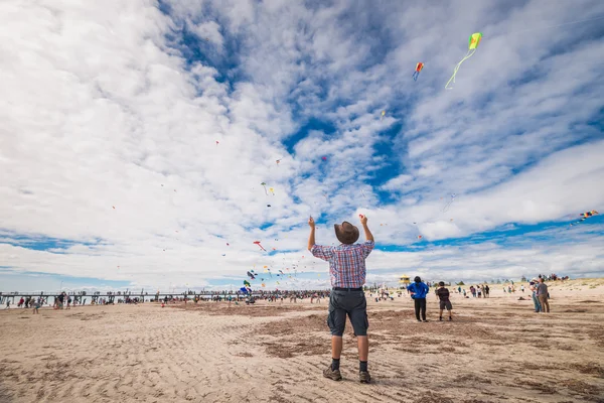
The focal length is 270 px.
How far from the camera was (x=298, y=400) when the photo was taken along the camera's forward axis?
11.1 feet

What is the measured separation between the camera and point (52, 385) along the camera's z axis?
14.9ft

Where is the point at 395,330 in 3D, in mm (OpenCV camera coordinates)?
(3194, 4437, 9148)

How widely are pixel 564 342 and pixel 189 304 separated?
4475cm

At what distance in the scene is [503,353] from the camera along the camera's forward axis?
18.9ft

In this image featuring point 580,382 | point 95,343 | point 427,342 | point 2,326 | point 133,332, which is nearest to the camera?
point 580,382

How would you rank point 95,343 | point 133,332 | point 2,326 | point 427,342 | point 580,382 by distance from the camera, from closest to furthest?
point 580,382
point 427,342
point 95,343
point 133,332
point 2,326

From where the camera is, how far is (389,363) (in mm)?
5090

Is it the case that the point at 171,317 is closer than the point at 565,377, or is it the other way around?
the point at 565,377

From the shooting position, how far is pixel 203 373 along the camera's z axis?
15.8ft

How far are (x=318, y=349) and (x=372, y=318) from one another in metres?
8.29

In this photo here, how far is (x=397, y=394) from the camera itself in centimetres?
351

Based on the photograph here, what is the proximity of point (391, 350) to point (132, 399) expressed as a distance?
5.16m

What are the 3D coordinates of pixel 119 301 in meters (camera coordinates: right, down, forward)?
(-42.41, 23.25, 61.91)

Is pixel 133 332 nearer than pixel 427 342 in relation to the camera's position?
No

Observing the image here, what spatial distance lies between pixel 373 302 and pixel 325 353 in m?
33.5

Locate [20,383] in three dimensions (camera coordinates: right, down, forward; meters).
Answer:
(-5.00, 3.23, 4.74)

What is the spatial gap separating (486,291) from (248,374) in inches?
1553

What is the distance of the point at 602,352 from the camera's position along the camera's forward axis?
5.64 metres

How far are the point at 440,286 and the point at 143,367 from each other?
11.6 meters

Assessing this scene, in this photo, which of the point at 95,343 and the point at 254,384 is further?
the point at 95,343

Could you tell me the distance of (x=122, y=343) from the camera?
28.7 feet

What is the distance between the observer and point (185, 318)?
17688 mm
